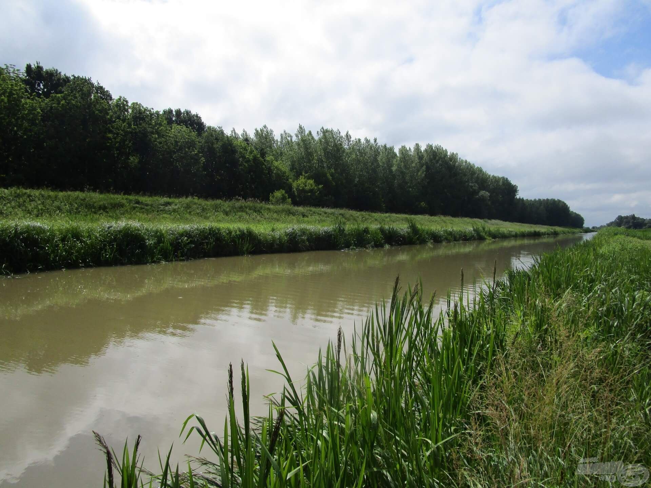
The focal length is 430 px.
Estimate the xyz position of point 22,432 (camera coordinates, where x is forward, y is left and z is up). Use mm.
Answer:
(2930, 2047, -1276)

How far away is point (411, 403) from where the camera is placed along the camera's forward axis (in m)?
2.01

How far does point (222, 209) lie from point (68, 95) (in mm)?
9527

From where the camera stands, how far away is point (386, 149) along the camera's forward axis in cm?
5122

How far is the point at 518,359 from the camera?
7.47 ft

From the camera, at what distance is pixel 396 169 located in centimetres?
4825

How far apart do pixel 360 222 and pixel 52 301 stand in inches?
813

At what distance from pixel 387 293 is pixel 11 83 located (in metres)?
21.0

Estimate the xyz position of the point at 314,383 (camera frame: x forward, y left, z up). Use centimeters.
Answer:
(227, 6, -73)

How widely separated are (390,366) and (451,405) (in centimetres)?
34

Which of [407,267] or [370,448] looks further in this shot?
[407,267]

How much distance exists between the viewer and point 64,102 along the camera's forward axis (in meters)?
20.6

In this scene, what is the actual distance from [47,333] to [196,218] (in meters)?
13.5

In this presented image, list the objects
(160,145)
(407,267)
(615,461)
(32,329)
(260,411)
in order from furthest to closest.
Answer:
(160,145) > (407,267) > (32,329) > (260,411) > (615,461)

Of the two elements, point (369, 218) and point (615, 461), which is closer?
point (615, 461)

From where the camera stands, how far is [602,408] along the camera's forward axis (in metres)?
1.91

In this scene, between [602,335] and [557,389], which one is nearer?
[557,389]

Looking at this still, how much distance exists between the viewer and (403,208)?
157 feet

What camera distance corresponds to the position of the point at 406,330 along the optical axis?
2.44 m

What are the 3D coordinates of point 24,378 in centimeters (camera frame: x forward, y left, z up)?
(382, 264, -118)

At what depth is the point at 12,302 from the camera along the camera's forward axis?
6660 mm

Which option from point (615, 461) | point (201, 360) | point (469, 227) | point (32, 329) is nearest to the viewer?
point (615, 461)

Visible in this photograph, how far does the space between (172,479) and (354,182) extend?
41.0m
